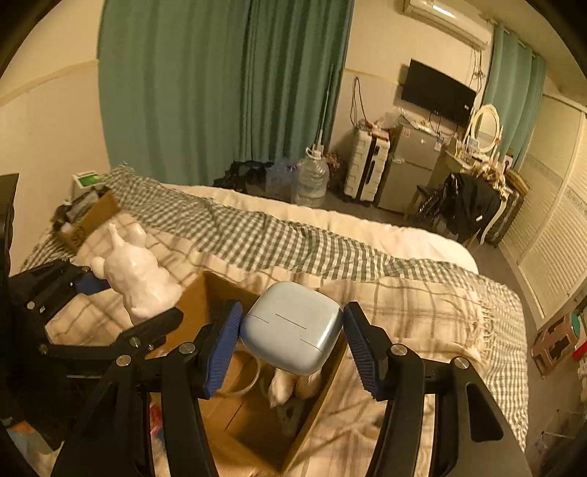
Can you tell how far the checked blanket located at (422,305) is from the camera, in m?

The camera is 0.322 m from the checked blanket located at (422,305).

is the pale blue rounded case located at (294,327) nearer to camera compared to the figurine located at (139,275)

yes

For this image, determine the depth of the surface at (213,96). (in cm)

It's roughly 139.0 cm from the lens.

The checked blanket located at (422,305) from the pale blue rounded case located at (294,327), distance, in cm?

The distance is about 31.1 cm.

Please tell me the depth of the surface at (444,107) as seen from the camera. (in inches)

Roughly 57.3 in from the viewpoint.

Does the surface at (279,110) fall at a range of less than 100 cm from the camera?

no

